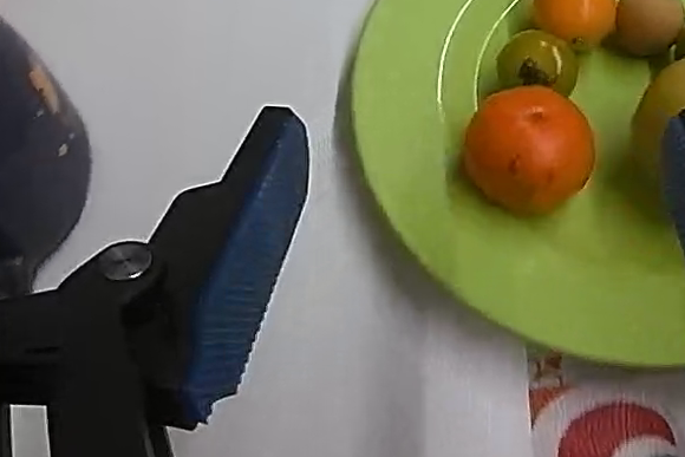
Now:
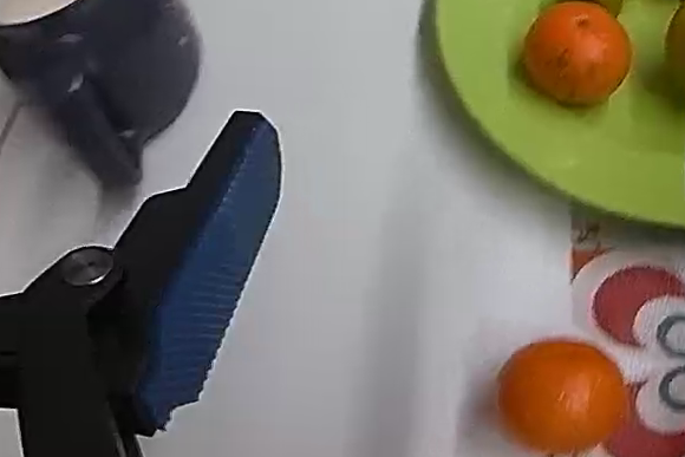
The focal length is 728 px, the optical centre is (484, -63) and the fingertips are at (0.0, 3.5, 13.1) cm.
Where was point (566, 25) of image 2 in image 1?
[514, 120]
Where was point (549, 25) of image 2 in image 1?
[494, 119]
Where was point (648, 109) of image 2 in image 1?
[614, 213]
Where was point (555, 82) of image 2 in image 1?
[502, 188]
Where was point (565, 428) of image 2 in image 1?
out of view
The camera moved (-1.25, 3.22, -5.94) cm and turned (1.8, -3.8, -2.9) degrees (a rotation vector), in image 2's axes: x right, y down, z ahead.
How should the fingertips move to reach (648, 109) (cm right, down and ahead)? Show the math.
Match in image 1: (614, 213)
Lens distortion: significant, but it mostly cancels in the depth
Corrected for the turn = (614, 213) rotated by (-1.8, 3.8, 2.9) degrees = (651, 251)
Shift in y = 251 − 109 = 142 px
Pixels from centre = 251 − (-63) = 314 px
Depth = (focal length × move down − pixels from centre × move ahead) / shift = (728 × 3.22 − 314 × (-5.94)) / 142 = (2344.16 − (-1865.16)) / 142 = 4209.32 / 142 = 29.6 cm
Right of the camera ≈ 7.0 cm
Down from the camera ≈ 7.2 cm
Offset = (right, down, depth) − fingertips = (7.0, 7.2, 29.6) − (0.0, 3.5, 13.1) = (7.0, 3.7, 16.5) cm
Between the fingers? no
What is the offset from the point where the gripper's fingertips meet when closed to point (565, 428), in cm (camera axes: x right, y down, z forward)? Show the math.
Match in image 1: out of view, so can't triangulate
Estimated depth ≈ 17.4 cm
Right of the camera ≈ 2.3 cm
Down from the camera ≈ 14.1 cm
Offset = (right, down, depth) − fingertips = (2.3, 14.1, 17.4) − (0.0, 3.5, 13.1) = (2.3, 10.6, 4.3) cm
Between the fingers? no
